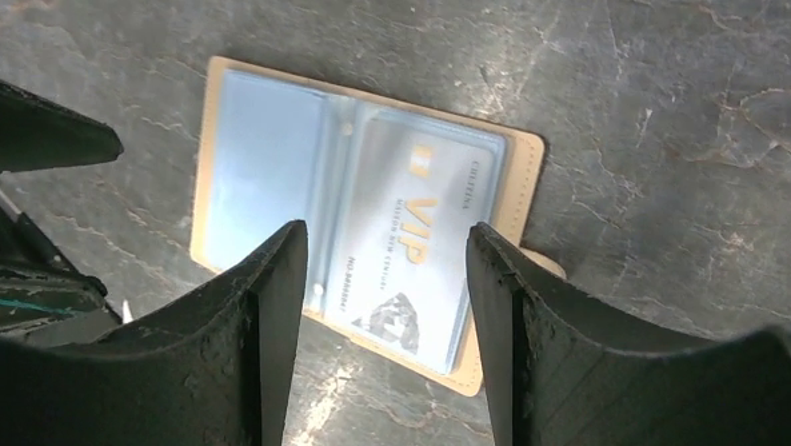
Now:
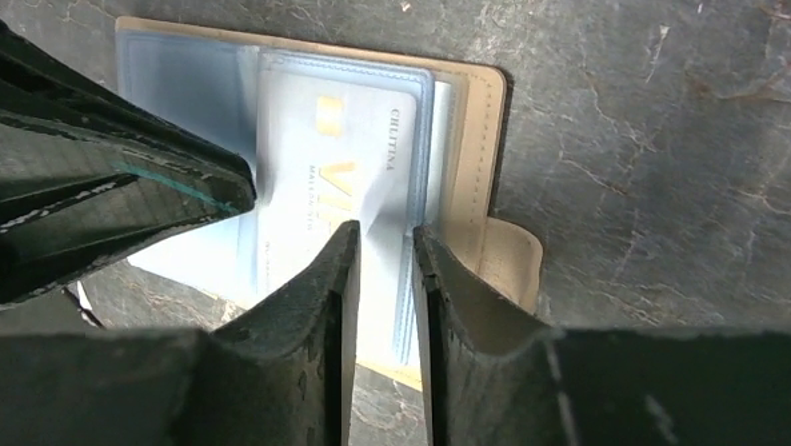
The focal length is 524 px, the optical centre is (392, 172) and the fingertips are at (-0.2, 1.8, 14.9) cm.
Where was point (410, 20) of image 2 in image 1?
[460, 93]
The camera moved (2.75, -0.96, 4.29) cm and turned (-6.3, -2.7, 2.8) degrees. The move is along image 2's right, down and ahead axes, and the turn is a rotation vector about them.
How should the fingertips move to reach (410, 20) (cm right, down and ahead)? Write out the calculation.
In image 1: (460, 93)
Lens distortion: small
Corrected for the turn = (460, 93) rotated by (6.3, 2.7, -2.8) degrees = (482, 28)
Parallax in x = 482 - 410 = 72 px
Pixels from centre = 482 - 392 = 90 px
Depth = (focal length × move right - pixels from centre × move ahead) / parallax = (524 × 2.75 - 90 × 4.29) / 72 = (1441 - 386.1) / 72 = 1054.9 / 72 = 14.7 cm
Right of the camera = (x - centre x) × depth / focal length = (410 - 392) × 14.7 / 524 = 0.5 cm
Down from the camera = (y - centre y) × depth / focal length = (20 - 172) × 14.7 / 524 = -4.3 cm
Offset = (right, down, depth) - fingertips = (0.5, -4.3, 14.7) - (-0.2, 1.8, 14.9) = (0.7, -6.1, -0.2) cm
Would the fingertips close on that exact spot? no
